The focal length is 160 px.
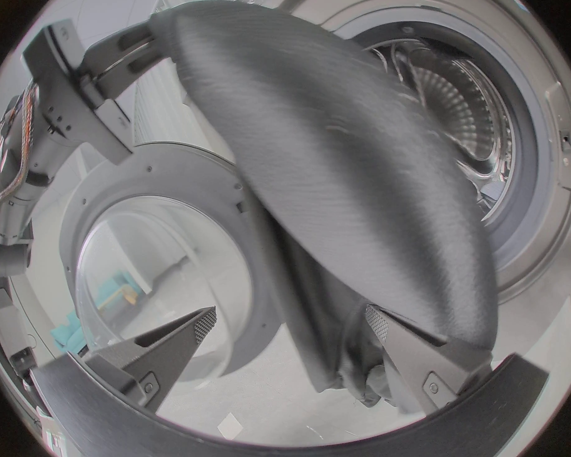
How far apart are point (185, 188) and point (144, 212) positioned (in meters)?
0.07

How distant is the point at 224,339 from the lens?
24.6 centimetres

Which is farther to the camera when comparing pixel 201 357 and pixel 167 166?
pixel 201 357

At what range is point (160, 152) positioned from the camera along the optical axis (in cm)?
17.5

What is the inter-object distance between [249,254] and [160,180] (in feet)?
0.54

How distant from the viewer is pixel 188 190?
196 mm

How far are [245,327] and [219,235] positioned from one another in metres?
0.16

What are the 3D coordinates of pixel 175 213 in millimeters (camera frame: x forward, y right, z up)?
(195, -150, 21)

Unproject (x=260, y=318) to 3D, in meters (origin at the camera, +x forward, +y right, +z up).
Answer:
(0.254, -0.044, -0.155)

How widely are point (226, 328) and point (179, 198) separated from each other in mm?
222

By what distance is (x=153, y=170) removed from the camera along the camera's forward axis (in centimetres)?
17.5

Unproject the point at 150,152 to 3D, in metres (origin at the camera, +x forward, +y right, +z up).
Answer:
(0.170, -0.186, 0.104)

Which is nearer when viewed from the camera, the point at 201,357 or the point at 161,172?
the point at 161,172

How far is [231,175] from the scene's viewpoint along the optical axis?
211mm

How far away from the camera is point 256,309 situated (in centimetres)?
25.0

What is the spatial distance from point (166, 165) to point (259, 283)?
21.8 cm

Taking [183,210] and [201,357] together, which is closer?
[183,210]

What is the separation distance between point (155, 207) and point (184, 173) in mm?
61

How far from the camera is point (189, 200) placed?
0.20m

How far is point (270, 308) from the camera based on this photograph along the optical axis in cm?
25.8

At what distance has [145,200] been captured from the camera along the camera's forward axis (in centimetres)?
17.8
